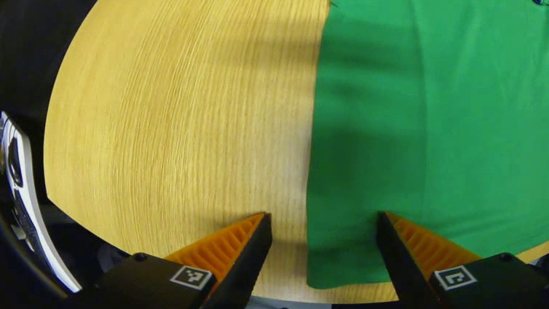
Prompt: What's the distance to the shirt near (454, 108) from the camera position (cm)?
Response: 12.6 cm.

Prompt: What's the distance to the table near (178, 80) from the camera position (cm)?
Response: 17.0 cm.

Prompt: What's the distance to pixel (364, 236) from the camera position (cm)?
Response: 14.1 cm.

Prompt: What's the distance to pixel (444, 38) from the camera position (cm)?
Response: 12.6 cm.

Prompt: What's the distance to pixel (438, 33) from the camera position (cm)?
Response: 12.7 cm.

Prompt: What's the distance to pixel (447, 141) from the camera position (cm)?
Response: 12.8 cm.

